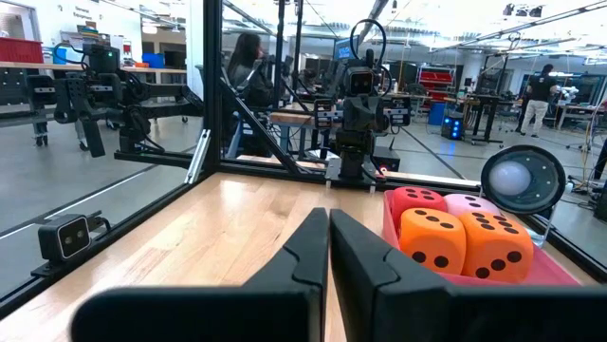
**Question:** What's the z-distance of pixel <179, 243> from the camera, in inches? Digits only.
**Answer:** 18.2

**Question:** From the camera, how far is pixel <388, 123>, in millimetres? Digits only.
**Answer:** 589

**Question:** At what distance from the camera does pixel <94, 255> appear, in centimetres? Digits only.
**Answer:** 41.9

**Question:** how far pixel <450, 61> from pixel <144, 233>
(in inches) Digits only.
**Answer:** 211.9

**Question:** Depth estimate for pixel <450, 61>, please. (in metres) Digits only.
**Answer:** 4.830

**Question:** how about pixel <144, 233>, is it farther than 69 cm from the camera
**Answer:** no

